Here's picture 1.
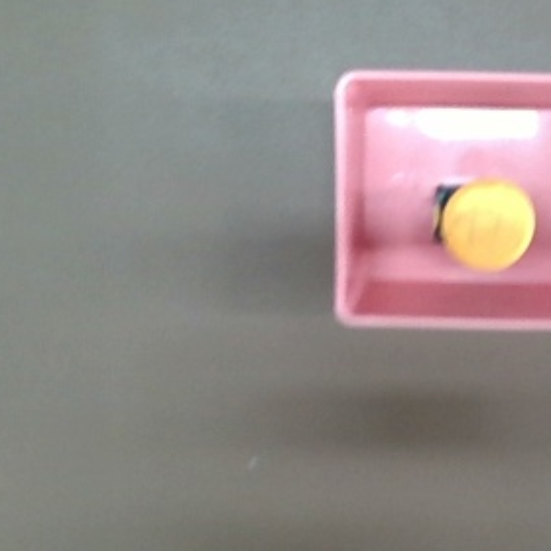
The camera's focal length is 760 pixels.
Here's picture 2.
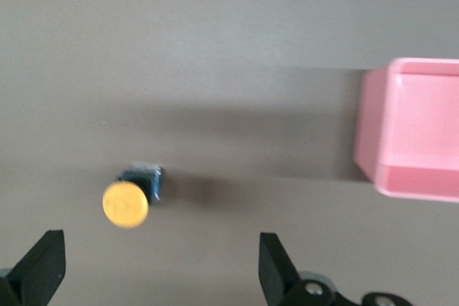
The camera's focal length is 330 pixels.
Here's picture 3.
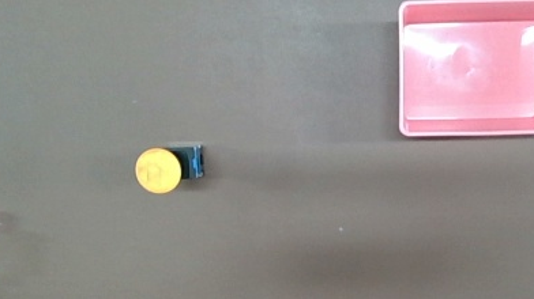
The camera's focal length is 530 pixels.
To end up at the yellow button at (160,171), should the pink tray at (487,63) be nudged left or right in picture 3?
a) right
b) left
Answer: b)
